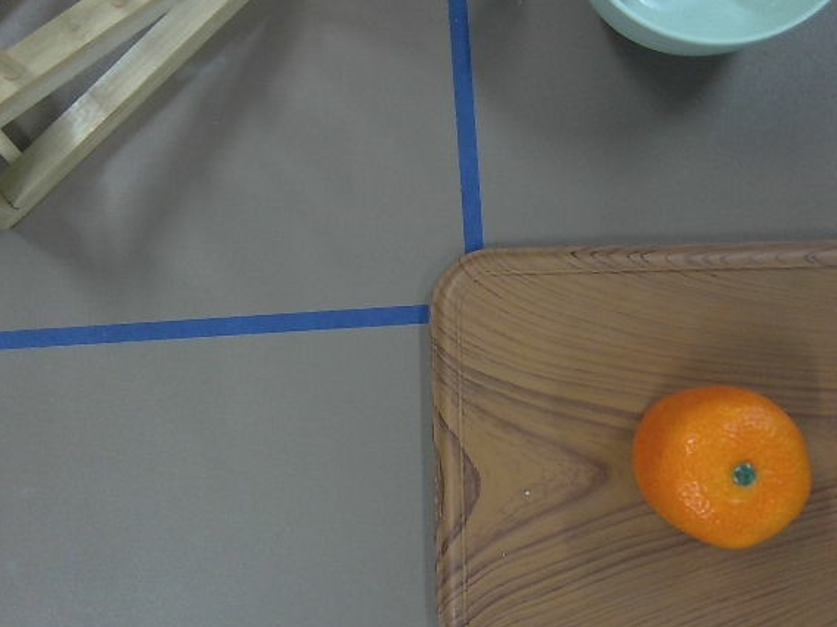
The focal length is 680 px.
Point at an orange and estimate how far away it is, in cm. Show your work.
Pixel: (721, 455)
Edges: (722, 386), (722, 546)
Apparent size = 546 - 386 = 160 px
Real size ≈ 7.0 cm
Distance = focal length × real size / apparent size = 680 × 7.0 / 160 = 29.8 cm
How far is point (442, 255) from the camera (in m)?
0.36
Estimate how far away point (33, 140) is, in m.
0.38
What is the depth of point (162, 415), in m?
0.37
